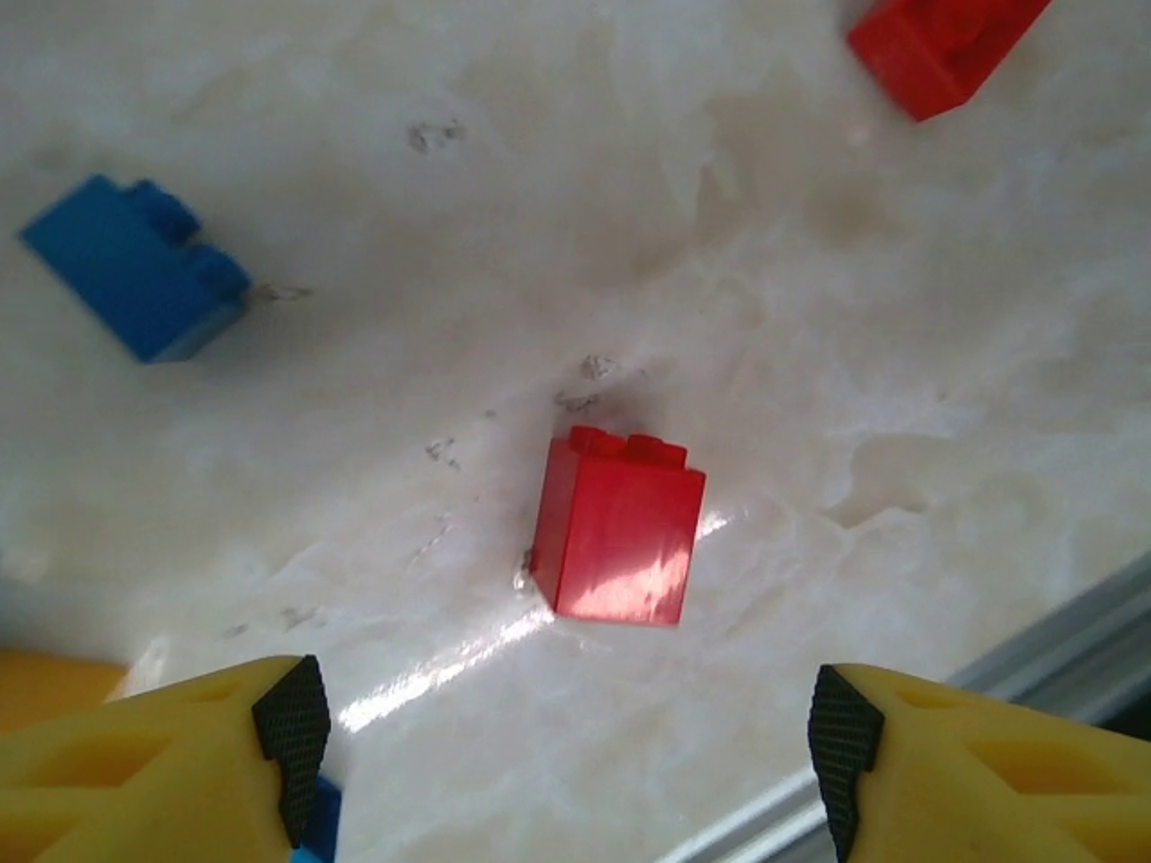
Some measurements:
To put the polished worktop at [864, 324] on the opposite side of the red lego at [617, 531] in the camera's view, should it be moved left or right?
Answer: Left.
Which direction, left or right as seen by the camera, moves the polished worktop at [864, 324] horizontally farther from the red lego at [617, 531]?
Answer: Right.
